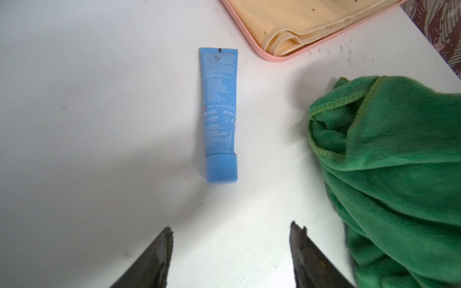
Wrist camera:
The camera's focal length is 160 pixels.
**Give the two-axis move, ignoring depth, that centers the gripper on the blue toothpaste tube. Measure in inches.**
0.4 in left, then 1.6 in up.

**Give the along-axis distance from the fingertip plane to the blue toothpaste tube. Measure in inches.**
3.5 in.

**What offset, measured in the gripper's frame, separates the fingertips from the green cloth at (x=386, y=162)? Measure in inches.**
4.4 in right, then 0.9 in up, then 1.3 in forward.

